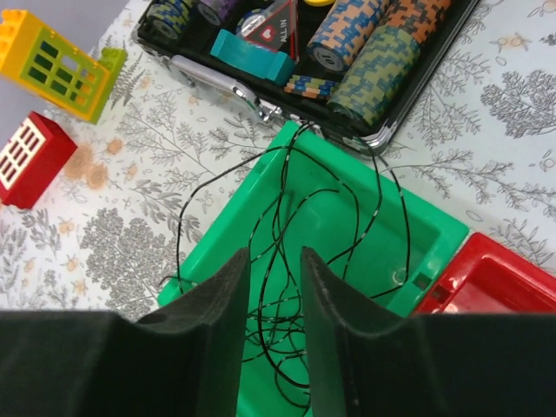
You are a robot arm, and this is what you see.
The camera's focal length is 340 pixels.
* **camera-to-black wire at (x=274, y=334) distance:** 258mm
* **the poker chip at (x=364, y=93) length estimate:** 70mm
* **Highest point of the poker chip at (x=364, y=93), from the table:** 48mm
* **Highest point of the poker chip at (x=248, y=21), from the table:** 24mm
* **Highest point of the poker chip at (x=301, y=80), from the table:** 43mm
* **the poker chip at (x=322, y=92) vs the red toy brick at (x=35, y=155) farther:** the red toy brick
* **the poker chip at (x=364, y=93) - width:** 36mm
